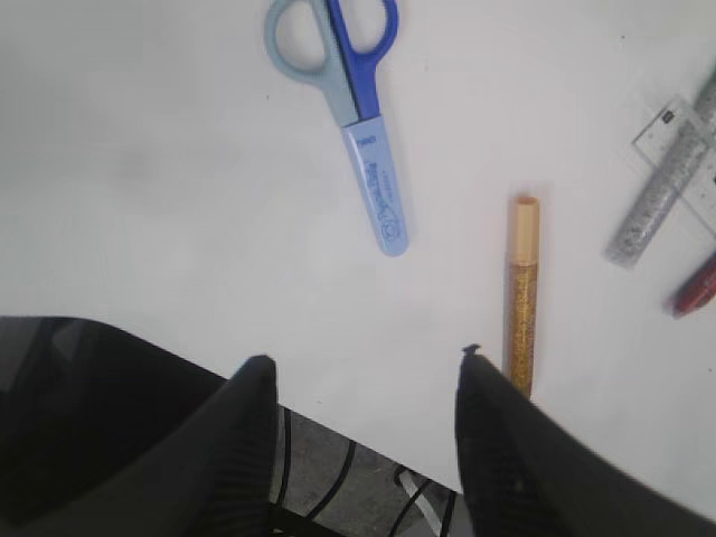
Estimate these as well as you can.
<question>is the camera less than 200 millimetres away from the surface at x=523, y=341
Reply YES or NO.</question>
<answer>NO</answer>
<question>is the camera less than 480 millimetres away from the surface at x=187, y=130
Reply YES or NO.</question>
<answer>YES</answer>
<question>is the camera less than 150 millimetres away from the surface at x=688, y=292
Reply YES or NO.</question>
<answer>NO</answer>
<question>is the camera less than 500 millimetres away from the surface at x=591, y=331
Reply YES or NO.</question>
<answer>YES</answer>
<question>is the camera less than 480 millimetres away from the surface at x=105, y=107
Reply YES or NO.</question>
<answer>YES</answer>
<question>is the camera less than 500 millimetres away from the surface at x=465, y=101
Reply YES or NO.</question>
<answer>YES</answer>
